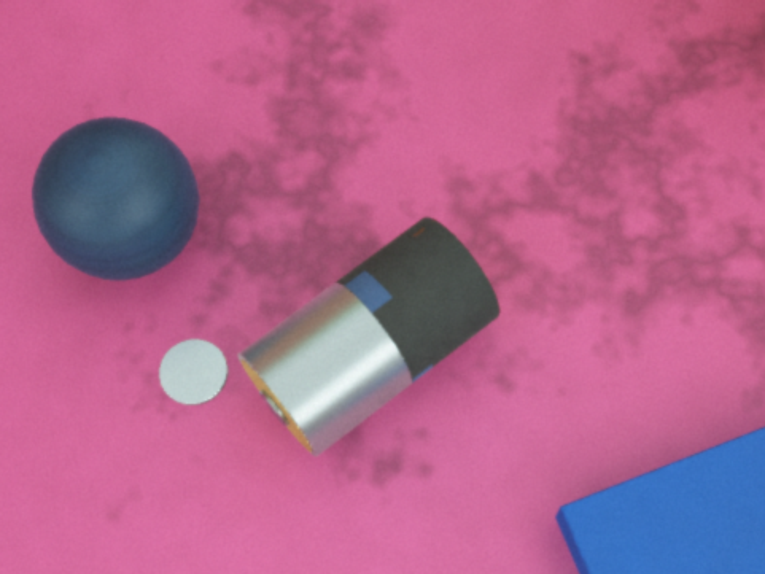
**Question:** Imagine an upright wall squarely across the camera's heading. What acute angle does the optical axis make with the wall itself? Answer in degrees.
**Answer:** Approximately 23°

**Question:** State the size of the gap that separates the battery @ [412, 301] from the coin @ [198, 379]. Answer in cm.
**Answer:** Approximately 0.9 centimeters

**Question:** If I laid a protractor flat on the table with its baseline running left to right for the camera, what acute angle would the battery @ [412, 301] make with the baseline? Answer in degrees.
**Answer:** Approximately 38°

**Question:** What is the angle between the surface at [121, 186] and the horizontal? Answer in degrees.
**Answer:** Approximately 24°

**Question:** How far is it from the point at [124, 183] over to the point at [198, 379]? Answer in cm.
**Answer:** Approximately 5.6 centimeters

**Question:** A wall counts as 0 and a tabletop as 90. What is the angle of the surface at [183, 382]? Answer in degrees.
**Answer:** Approximately 90°

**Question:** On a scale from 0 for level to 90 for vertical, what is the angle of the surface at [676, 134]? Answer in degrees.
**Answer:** Approximately 0°

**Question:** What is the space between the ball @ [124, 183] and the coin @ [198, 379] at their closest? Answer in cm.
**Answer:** Approximately 2.0 centimeters

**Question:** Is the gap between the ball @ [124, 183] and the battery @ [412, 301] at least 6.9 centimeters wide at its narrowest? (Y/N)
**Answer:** N

